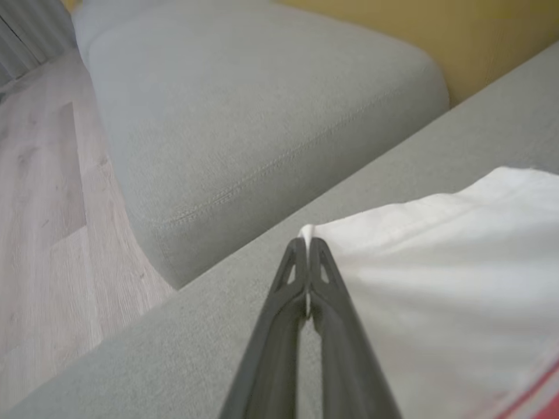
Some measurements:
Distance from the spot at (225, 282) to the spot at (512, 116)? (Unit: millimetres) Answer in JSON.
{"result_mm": 327}

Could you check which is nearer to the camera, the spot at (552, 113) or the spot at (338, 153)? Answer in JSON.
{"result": "spot at (552, 113)"}

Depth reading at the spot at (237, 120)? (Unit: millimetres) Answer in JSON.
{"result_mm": 433}

